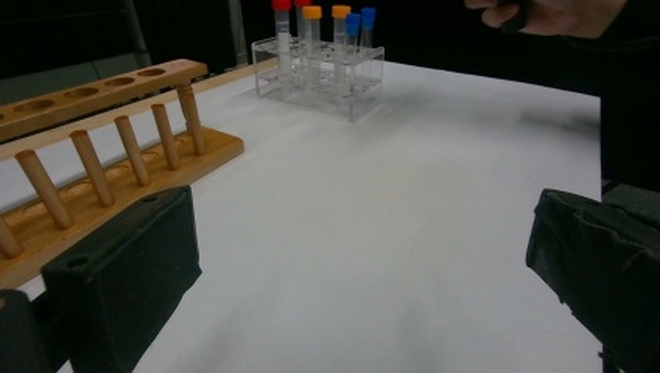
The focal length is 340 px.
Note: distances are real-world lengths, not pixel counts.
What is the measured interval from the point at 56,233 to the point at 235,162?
0.152 metres

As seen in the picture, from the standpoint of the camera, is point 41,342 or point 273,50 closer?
point 41,342

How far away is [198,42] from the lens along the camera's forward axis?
2325 mm

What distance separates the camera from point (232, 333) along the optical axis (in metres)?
0.182

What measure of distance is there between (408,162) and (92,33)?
186.3cm

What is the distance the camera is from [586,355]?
17.0 cm

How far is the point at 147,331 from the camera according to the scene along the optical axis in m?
0.069

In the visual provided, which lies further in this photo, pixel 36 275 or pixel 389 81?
pixel 389 81

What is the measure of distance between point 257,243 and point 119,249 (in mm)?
181

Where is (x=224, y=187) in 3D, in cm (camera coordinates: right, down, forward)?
(-9.1, 0.1, 29.7)

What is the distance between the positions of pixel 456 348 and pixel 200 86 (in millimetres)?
565

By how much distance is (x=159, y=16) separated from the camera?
80.32 inches

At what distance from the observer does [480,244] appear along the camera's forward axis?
238 mm

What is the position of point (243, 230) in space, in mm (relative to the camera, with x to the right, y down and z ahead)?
(-63, 33, 250)

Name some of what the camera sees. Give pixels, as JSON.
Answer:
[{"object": "clear rack", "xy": [319, 73]}, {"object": "wooden rack", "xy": [117, 140]}]

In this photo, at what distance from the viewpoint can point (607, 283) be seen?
0.065 meters

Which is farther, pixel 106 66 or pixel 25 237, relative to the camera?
pixel 106 66

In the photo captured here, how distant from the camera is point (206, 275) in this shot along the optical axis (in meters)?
0.215
